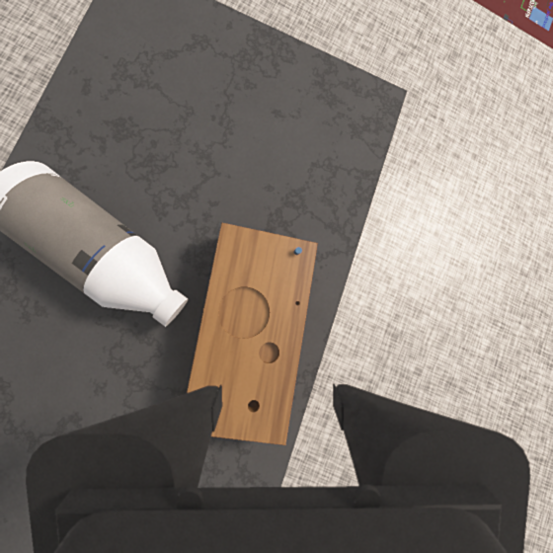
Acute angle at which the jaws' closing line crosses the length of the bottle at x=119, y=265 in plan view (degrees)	38
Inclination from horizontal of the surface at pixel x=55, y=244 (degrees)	20
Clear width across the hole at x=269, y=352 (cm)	1.8
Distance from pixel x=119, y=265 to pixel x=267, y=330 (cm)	12.8
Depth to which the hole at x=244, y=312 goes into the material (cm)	0.4
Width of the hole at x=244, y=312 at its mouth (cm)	4.4
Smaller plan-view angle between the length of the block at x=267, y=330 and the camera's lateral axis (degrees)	80
